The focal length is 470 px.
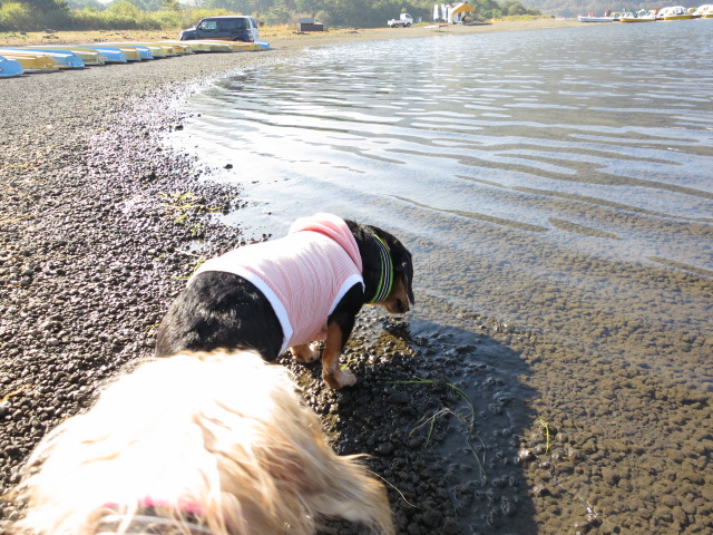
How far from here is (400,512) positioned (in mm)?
2150

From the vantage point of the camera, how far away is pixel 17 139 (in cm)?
886

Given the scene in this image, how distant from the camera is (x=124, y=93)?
14867 mm

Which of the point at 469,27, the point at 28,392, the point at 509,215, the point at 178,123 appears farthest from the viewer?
the point at 469,27

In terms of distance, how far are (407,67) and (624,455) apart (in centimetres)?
2065

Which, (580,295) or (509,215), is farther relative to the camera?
(509,215)

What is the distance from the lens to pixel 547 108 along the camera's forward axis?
10227 millimetres

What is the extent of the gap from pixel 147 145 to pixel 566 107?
28.6 ft

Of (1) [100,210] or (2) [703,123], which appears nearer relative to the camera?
(1) [100,210]

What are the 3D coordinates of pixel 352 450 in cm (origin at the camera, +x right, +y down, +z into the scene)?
(-2, 102, 258)

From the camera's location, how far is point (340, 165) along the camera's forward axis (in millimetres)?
7336

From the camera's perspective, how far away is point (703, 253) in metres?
4.24

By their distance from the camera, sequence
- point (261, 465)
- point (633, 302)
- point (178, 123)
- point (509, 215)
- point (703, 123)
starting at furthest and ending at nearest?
point (178, 123)
point (703, 123)
point (509, 215)
point (633, 302)
point (261, 465)

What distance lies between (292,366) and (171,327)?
130cm

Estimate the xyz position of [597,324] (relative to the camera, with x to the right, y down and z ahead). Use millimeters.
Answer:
(1803, 429, 3479)

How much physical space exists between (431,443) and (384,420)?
12.6 inches

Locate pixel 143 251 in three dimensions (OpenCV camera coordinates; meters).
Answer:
(-2.10, -0.16, 4.58)

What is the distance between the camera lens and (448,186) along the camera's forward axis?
627 centimetres

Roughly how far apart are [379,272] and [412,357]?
2.11ft

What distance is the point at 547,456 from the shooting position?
7.93 ft

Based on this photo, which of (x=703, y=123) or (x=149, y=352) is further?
(x=703, y=123)

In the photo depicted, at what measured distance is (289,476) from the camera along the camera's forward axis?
1251mm

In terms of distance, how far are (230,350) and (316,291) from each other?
0.77 metres
